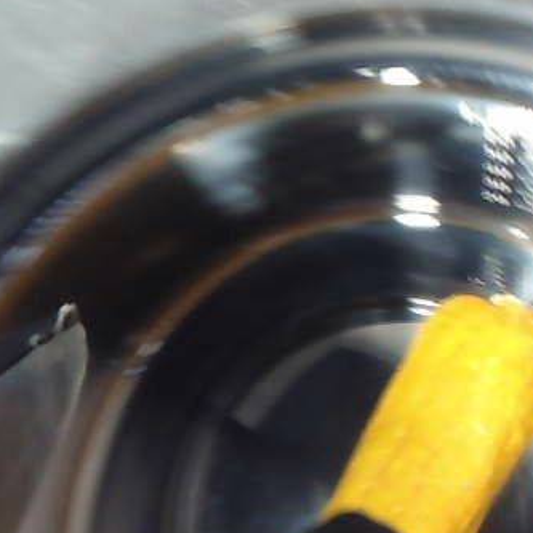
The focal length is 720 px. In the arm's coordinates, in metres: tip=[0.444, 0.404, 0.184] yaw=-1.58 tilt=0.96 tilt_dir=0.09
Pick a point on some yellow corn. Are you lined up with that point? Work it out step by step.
Yellow corn: at (455, 432)
Going straight down, the gripper lands at: (372, 427)
Gap right in the picture ≈ 0.021 m
Gap up in the picture ≈ -0.003 m
Picture right, in the arm's axes = (cos(yaw), sin(yaw)) = (cos(-1.58), sin(-1.58)) = (-0.009, -1.000)
Picture up, in the arm's axes = (-sin(yaw), cos(yaw)) = (1.000, -0.009)
Move = gap right * picture right + gap up * picture up = 0.021 * (-0.009, -1.000) + (-0.003) * (1.000, -0.009) = (-0.003, -0.021) m
New position = tip + move = (0.444, 0.404) + (-0.003, -0.021) = (0.441, 0.383) m
Distance to move = sqrt((-0.003)^2 + (-0.021)^2) = 0.021 m
Lined up (within 0.02 m)? 0.021 >= 0.02, so no
